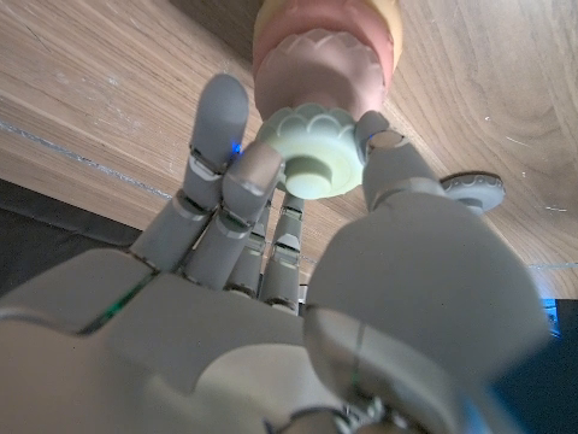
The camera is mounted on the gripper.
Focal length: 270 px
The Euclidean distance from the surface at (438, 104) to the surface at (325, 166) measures 14.0 centimetres.
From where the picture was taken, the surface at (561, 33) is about 16.8 centimetres away.
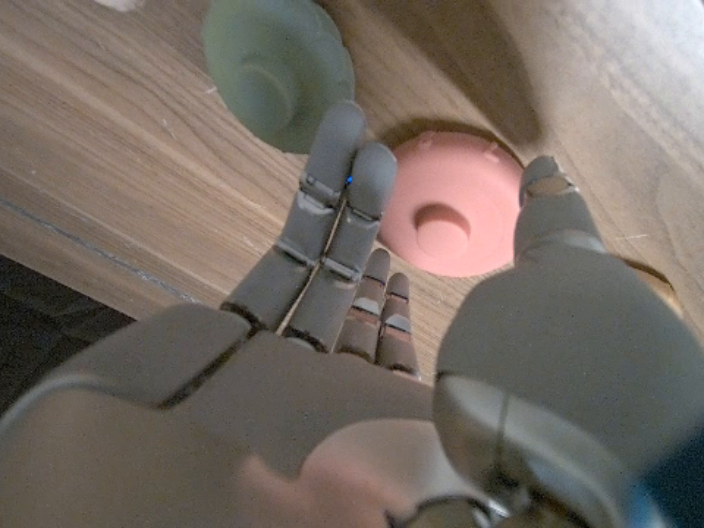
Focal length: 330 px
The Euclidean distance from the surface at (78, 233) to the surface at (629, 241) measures 50.1 centimetres.
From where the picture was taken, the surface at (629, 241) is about 15.0 centimetres away.
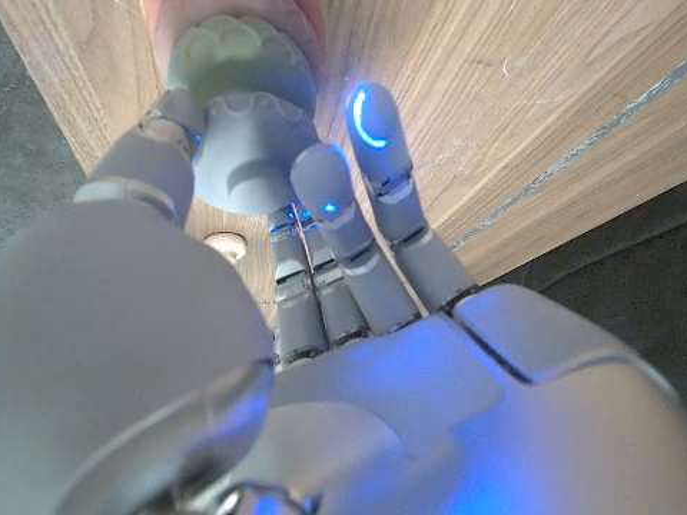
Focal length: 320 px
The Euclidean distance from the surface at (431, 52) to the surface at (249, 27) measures 14.0 centimetres.
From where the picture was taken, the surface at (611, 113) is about 30.0 centimetres away.
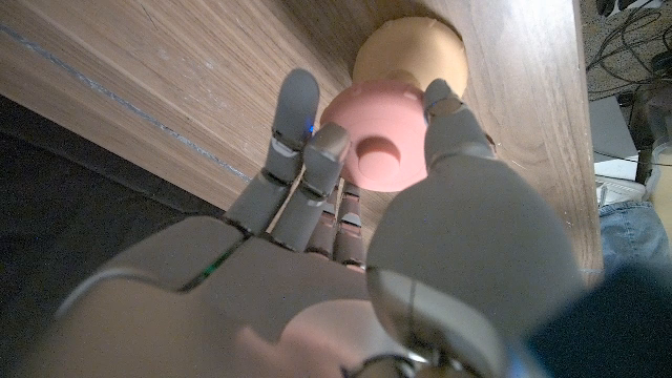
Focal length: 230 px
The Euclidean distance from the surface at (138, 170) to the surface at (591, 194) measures 79.8 centimetres.
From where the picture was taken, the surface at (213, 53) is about 23.5 centimetres away.
